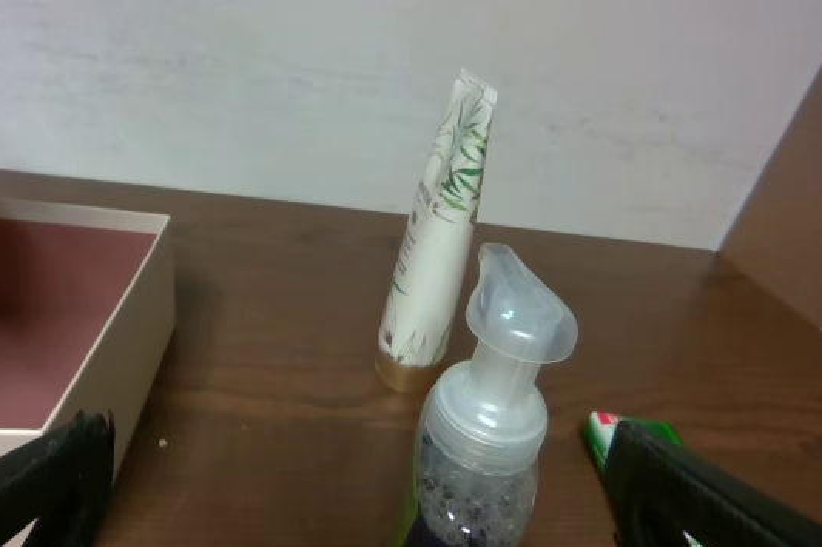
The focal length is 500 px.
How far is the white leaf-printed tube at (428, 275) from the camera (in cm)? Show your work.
Physical size ≈ 20.7 cm
Opposite edges: (400, 391), (476, 78)
Size in the image = √((476 − 400)² + (391 − 78)²) = 322 px
Depth = focal length × physical size / size in the image = 500 × 20.7 / 322 = 32.1 cm
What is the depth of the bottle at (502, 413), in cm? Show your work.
Physical size ≈ 4.2 cm
Opposite edges: (428, 394), (546, 425)
Size in the image = √((546 − 428)² + (425 − 394)²) = 122 px
Depth = focal length × physical size / size in the image = 500 × 4.2 / 122 = 17.2 cm
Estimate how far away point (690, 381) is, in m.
0.413
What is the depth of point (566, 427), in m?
0.346
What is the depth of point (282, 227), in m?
0.551
